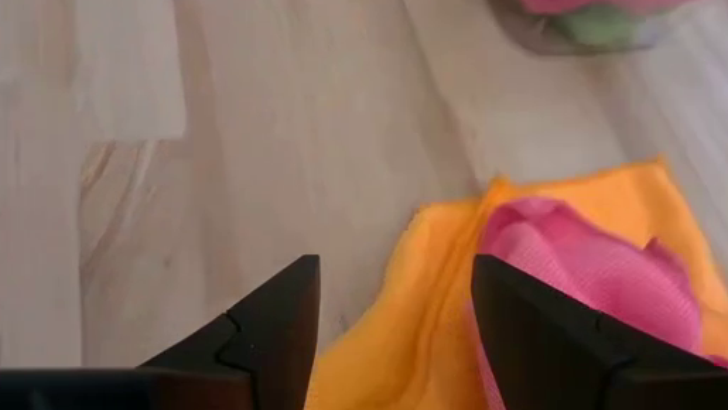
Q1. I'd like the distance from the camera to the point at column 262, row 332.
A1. Approx. 2.7 in.

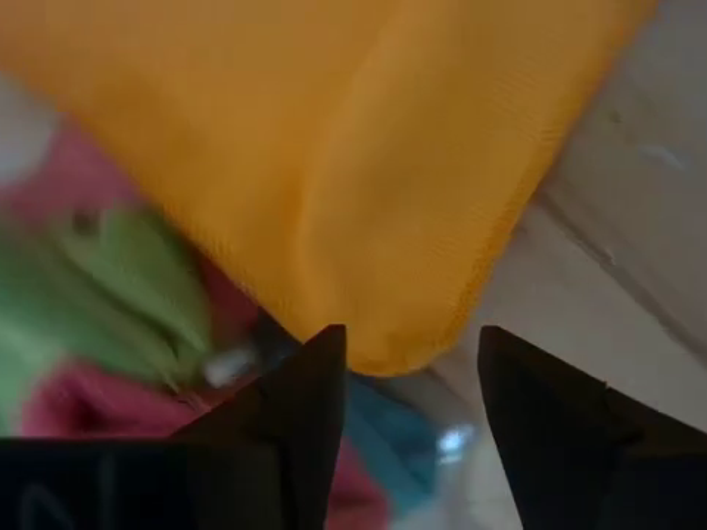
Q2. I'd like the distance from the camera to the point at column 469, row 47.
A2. Approx. 4.8 in.

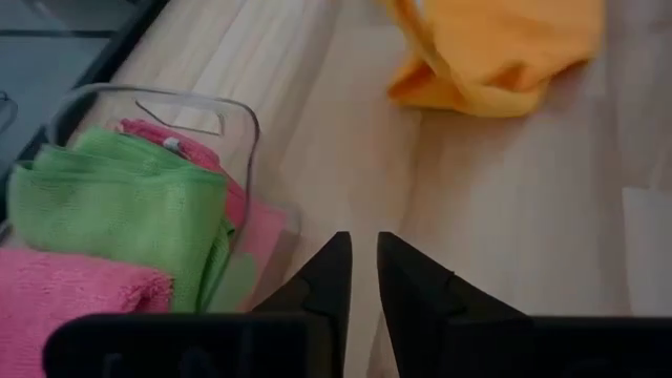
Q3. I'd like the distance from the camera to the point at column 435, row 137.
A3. Approx. 10.7 in.

